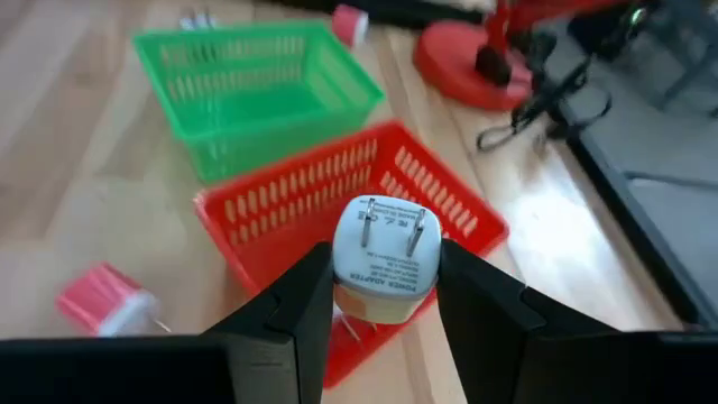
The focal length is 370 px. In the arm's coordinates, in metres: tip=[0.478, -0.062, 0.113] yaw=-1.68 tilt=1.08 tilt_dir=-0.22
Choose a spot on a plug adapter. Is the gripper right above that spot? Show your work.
Plug adapter: at (381, 260)
Where the gripper would land: (394, 263)
Error right in the image ≈ -0.007 m
Error up in the image ≈ -0.005 m
Image right, in the arm's axes = (cos(yaw), sin(yaw)) = (cos(-1.68), sin(-1.68)) = (-0.109, -0.994)
Image up, in the arm's axes = (-sin(yaw), cos(yaw)) = (0.994, -0.109)
Move = error right * image right + error up * image up = -0.007 * (-0.109, -0.994) + (-0.005) * (0.994, -0.109) = (-0.004, 0.008) m
Goal = tip + move = (0.478, -0.062) + (-0.004, 0.008) = (0.474, -0.054) m
Length of the move = sqrt((-0.004)^2 + 0.008^2) = 0.009 m
Lined up (within 0.02 m)? 0.009 < 0.02, so yes
